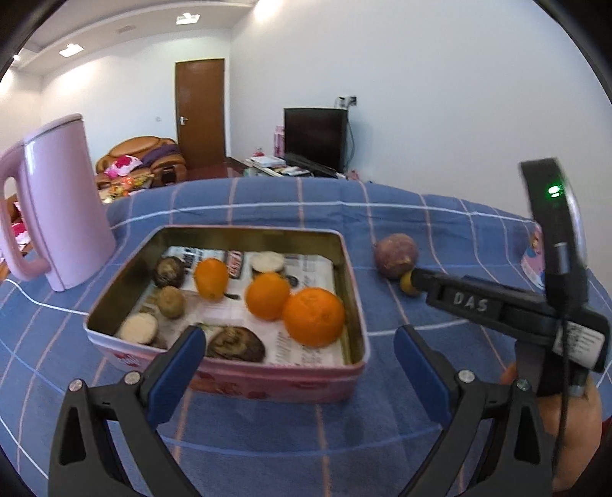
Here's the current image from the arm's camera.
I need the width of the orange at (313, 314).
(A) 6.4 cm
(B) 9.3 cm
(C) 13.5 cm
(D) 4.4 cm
(D) 4.4 cm
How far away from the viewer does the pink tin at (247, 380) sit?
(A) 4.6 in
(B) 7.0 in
(A) 4.6 in
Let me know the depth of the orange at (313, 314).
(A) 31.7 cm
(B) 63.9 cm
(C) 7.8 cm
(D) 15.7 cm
(D) 15.7 cm
